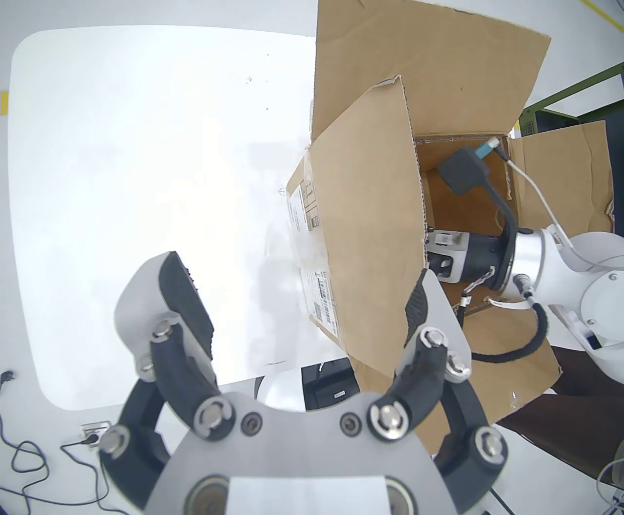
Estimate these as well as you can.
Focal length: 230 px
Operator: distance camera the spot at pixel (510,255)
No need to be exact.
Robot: approx. 214 mm
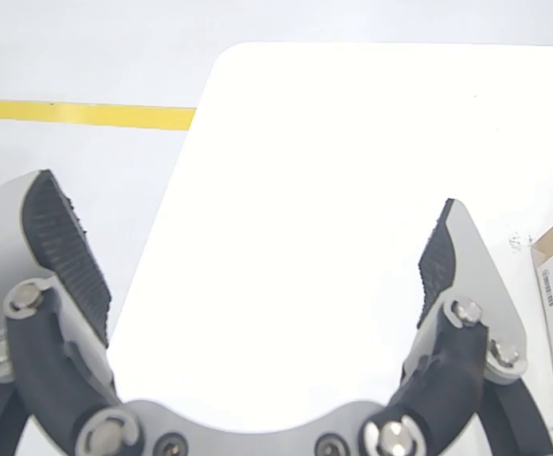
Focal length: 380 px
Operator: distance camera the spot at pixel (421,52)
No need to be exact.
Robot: approx. 517 mm
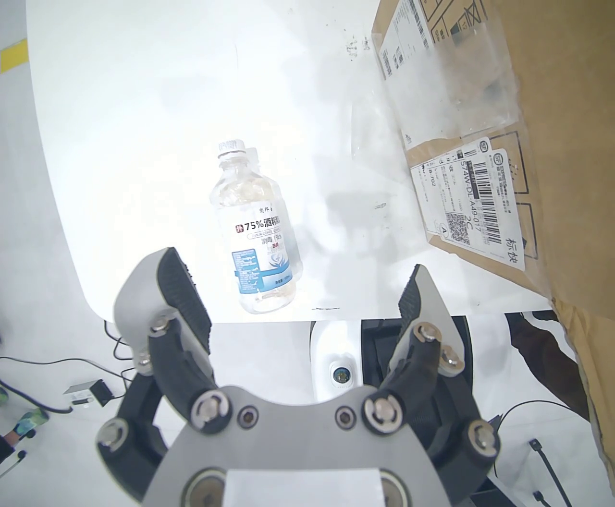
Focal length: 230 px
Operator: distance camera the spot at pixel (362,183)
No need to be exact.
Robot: approx. 266 mm
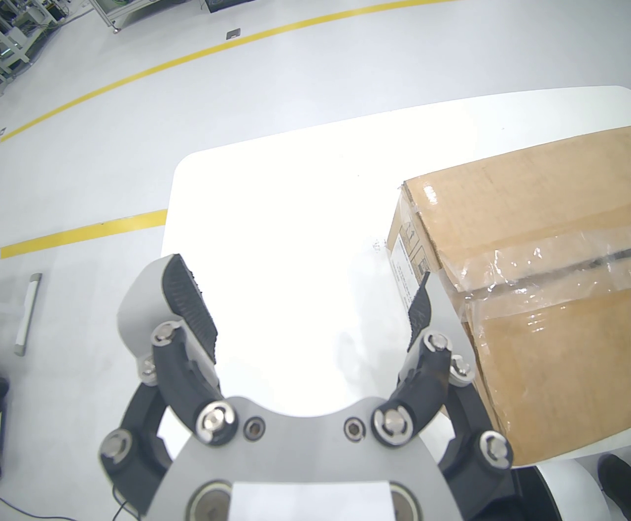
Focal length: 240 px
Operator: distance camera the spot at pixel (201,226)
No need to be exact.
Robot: approx. 464 mm
